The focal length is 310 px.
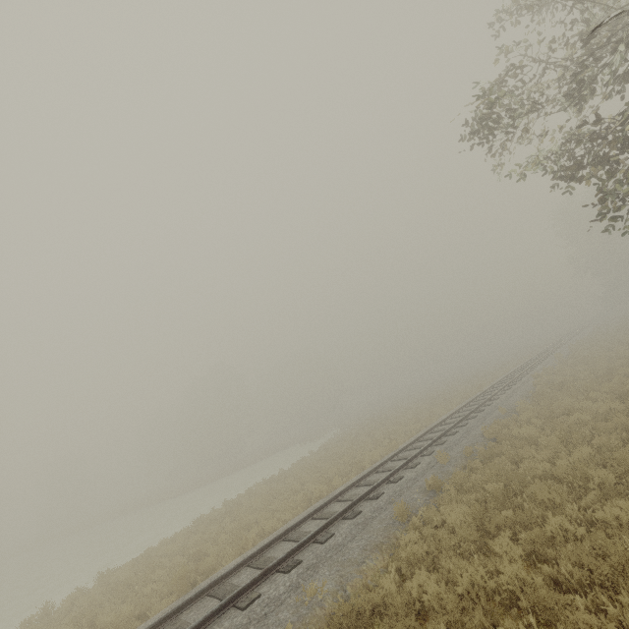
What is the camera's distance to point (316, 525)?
991 centimetres

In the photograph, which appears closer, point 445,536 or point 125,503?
point 445,536

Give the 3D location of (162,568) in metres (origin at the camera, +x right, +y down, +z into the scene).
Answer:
(-5.85, 9.78, 12.11)

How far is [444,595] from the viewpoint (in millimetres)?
5258

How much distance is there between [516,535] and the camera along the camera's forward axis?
6.68 meters

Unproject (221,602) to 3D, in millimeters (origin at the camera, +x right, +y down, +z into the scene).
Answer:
(-2030, 6306, 6875)

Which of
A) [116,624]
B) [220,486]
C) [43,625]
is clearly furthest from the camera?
[220,486]

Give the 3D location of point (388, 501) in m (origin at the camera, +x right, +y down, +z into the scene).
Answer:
(2.31, 5.83, 9.79)

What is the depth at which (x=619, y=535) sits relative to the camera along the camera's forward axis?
17.9ft

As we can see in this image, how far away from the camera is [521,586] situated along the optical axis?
4.96 meters

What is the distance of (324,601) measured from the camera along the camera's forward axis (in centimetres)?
631

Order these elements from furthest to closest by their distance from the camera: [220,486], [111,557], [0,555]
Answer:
[0,555]
[220,486]
[111,557]

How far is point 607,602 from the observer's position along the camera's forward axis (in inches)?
166

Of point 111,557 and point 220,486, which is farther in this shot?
point 220,486

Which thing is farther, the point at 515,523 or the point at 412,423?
the point at 412,423

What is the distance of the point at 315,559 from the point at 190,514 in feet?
82.9

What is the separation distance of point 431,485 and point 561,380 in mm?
12604

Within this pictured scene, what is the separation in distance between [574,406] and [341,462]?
1216cm

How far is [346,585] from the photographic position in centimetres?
666

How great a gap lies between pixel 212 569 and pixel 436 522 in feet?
26.2
